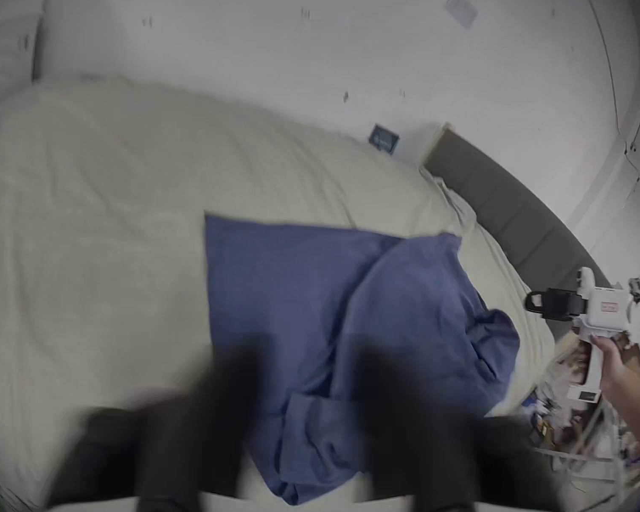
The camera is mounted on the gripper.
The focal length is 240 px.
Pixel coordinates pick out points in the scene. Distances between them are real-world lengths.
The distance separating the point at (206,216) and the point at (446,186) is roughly 1.15 meters.
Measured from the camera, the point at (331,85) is 0.92 meters away.
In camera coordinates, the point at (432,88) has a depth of 0.99 meters.
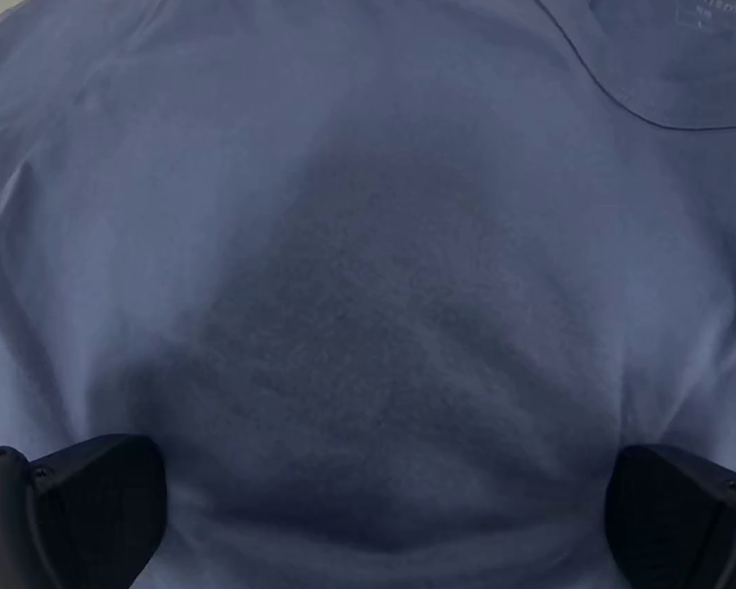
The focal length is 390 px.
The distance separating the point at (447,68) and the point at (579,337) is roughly 0.08 meters.
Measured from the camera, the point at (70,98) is 0.11 meters away.
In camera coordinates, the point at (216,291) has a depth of 0.10 meters.
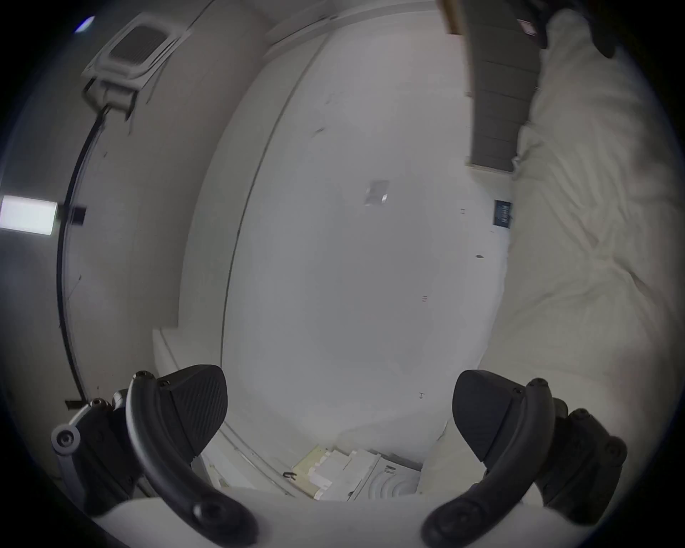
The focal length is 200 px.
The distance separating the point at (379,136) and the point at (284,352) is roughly 2.14 meters.
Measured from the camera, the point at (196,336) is 3.04 meters away.
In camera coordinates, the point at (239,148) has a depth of 2.69 meters.
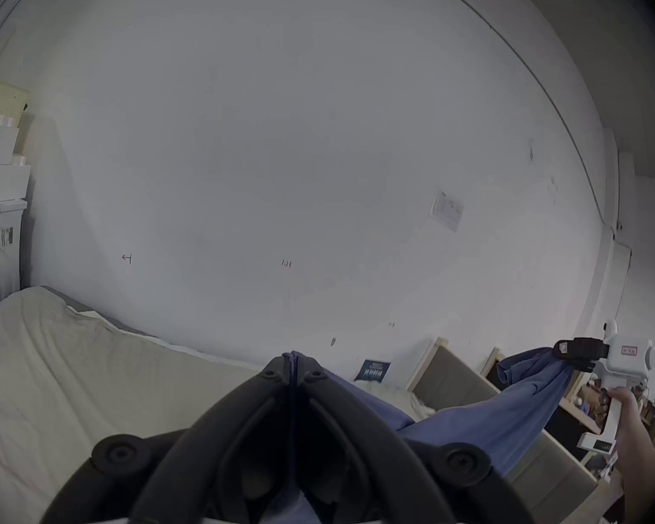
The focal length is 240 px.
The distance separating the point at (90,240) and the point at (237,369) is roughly 0.84 meters.
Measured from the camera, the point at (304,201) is 0.92 meters away.
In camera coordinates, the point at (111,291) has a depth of 0.75 meters.
